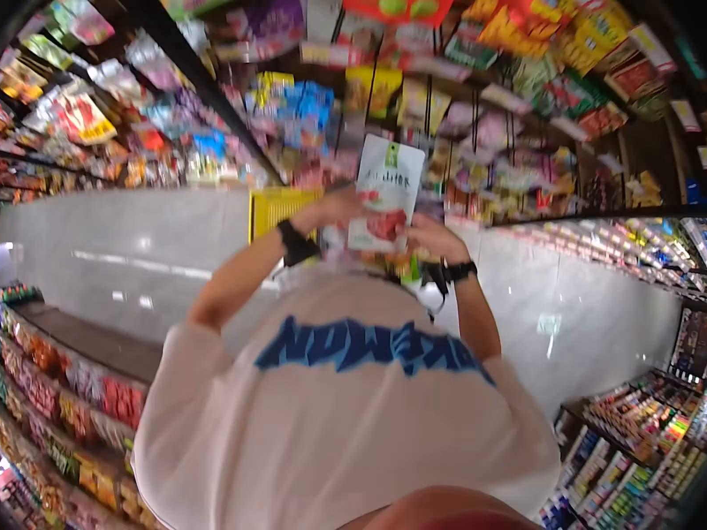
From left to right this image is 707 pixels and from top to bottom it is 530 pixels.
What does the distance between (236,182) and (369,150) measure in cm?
110.9

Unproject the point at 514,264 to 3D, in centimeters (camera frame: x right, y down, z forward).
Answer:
(117.0, -1.8, 172.3)

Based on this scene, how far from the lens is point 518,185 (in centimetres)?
90.1

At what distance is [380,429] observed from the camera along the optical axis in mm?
165

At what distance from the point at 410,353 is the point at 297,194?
124.5 cm

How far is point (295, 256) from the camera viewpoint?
0.463 meters

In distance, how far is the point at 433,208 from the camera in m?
1.071

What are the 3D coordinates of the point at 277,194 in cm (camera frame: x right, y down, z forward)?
(-39.2, -36.8, 134.4)

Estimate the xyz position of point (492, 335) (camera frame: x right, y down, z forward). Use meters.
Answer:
(0.257, 0.127, 0.443)

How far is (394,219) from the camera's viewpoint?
515 mm

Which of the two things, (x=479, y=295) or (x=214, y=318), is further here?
(x=479, y=295)

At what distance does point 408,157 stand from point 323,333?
411mm

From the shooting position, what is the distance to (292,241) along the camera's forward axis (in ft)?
1.450

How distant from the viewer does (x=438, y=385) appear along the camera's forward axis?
20.8cm

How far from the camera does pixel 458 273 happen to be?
20.06 inches

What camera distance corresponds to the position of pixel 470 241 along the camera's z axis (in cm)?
168.2

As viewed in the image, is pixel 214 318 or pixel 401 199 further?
pixel 401 199

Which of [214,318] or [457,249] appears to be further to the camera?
[457,249]

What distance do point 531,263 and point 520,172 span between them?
3.868 feet

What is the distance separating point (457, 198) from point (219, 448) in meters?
1.529

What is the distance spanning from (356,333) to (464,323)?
31.8cm
